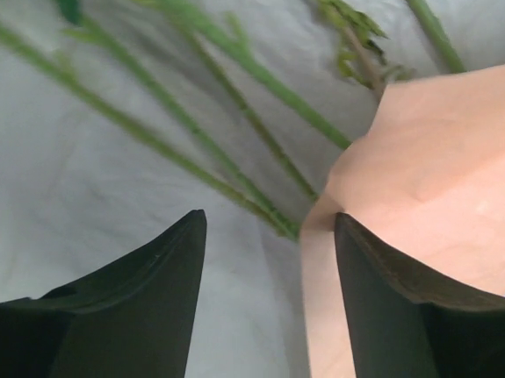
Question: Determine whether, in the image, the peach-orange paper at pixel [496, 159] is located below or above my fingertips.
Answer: above

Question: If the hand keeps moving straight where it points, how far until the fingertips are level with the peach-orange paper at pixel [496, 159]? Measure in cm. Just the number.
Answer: 3.1

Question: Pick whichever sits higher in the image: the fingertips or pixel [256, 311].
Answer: the fingertips

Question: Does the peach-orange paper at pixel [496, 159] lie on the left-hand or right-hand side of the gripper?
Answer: right

